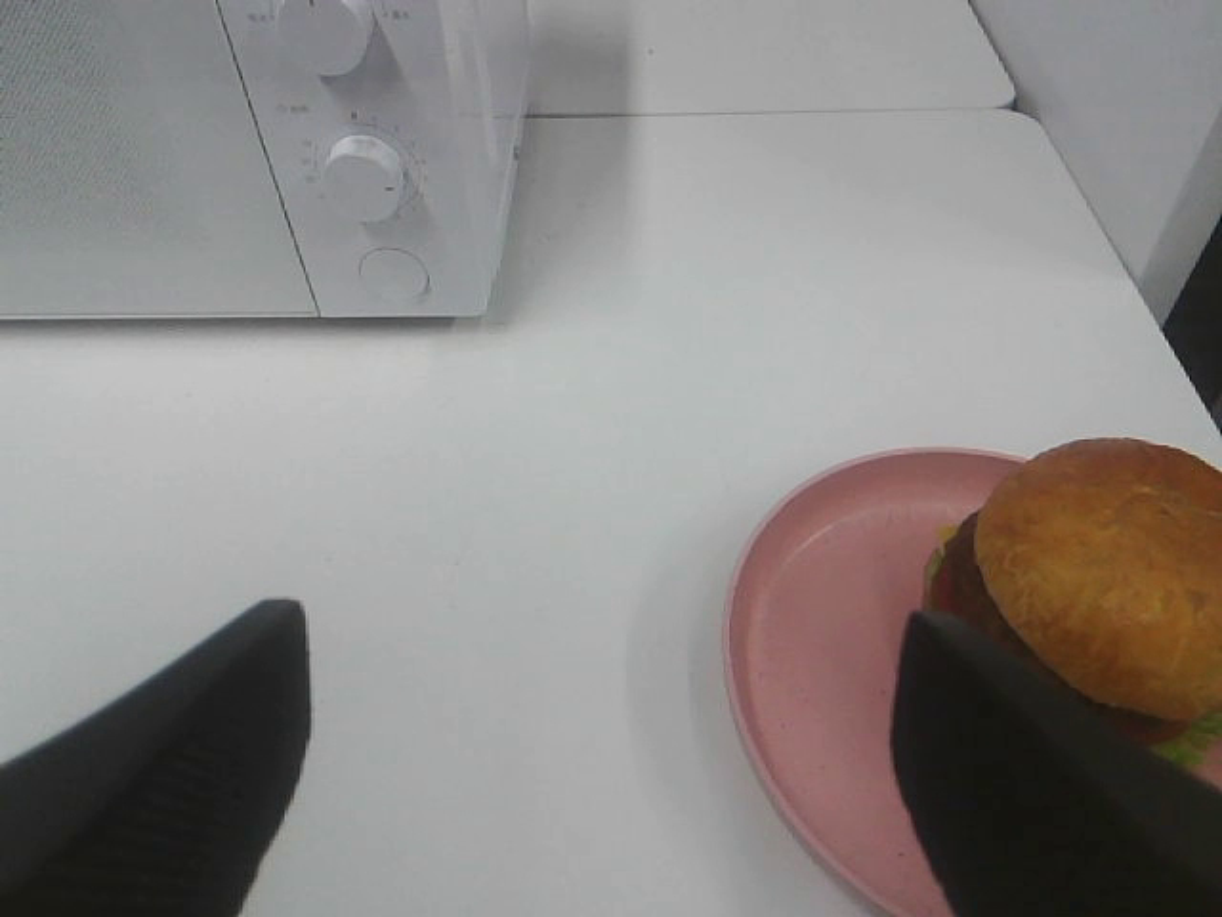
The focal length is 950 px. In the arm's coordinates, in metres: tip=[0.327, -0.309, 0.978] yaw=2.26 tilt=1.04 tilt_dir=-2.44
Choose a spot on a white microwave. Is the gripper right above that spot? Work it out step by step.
White microwave: at (249, 153)
Where the gripper would land: below the image
Gap right in the image: about -0.170 m
Gap up in the image: about 0.338 m
Image right, in the arm's axes = (cos(yaw), sin(yaw)) = (cos(2.26), sin(2.26)) = (-0.636, 0.772)
Image up, in the arm's axes = (-sin(yaw), cos(yaw)) = (-0.772, -0.636)
Move = gap right * image right + gap up * image up = -0.170 * (-0.636, 0.772) + 0.338 * (-0.772, -0.636) = (-0.153, -0.346) m
New position = tip + move = (0.327, -0.309) + (-0.153, -0.346) = (0.174, -0.655) m
Length of the move = sqrt((-0.153)^2 + (-0.346)^2) = 0.378 m
Lined up (within 0.02 m)? 0.378 >= 0.02, so no
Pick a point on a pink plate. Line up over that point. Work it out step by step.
Pink plate: at (821, 652)
Where the gripper would land: below the image
Gap right in the image: about 0.077 m
Gap up in the image: about 0.118 m
Image right, in the arm's axes = (cos(yaw), sin(yaw)) = (cos(2.26), sin(2.26)) = (-0.636, 0.772)
Image up, in the arm's axes = (-sin(yaw), cos(yaw)) = (-0.772, -0.636)
Move = gap right * image right + gap up * image up = 0.077 * (-0.636, 0.772) + 0.118 * (-0.772, -0.636) = (-0.140, -0.016) m
New position = tip + move = (0.327, -0.309) + (-0.140, -0.016) = (0.187, -0.325) m
Length of the move = sqrt((-0.140)^2 + (-0.016)^2) = 0.141 m
Already lined up (within 0.02 m)? 0.141 >= 0.02, so no
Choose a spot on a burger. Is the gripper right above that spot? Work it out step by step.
Burger: at (1100, 591)
Where the gripper would land: below the image
Gap right in the image: about 0.139 m
Gap up in the image: about 0.094 m
Image right, in the arm's axes = (cos(yaw), sin(yaw)) = (cos(2.26), sin(2.26)) = (-0.636, 0.772)
Image up, in the arm's axes = (-sin(yaw), cos(yaw)) = (-0.772, -0.636)
Move = gap right * image right + gap up * image up = 0.139 * (-0.636, 0.772) + 0.094 * (-0.772, -0.636) = (-0.161, 0.048) m
New position = tip + move = (0.327, -0.309) + (-0.161, 0.048) = (0.166, -0.261) m
Length of the move = sqrt((-0.161)^2 + 0.048^2) = 0.168 m
Lined up (within 0.02 m)? 0.168 >= 0.02, so no
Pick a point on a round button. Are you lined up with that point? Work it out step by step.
Round button: at (396, 272)
Where the gripper would land: below the image
Gap right in the image: about -0.114 m
Gap up in the image: about 0.332 m
Image right, in the arm's axes = (cos(yaw), sin(yaw)) = (cos(2.26), sin(2.26)) = (-0.636, 0.772)
Image up, in the arm's axes = (-sin(yaw), cos(yaw)) = (-0.772, -0.636)
Move = gap right * image right + gap up * image up = -0.114 * (-0.636, 0.772) + 0.332 * (-0.772, -0.636) = (-0.184, -0.299) m
New position = tip + move = (0.327, -0.309) + (-0.184, -0.299) = (0.143, -0.608) m
Length of the move = sqrt((-0.184)^2 + (-0.299)^2) = 0.351 m
Lined up (within 0.02 m)? 0.351 >= 0.02, so no
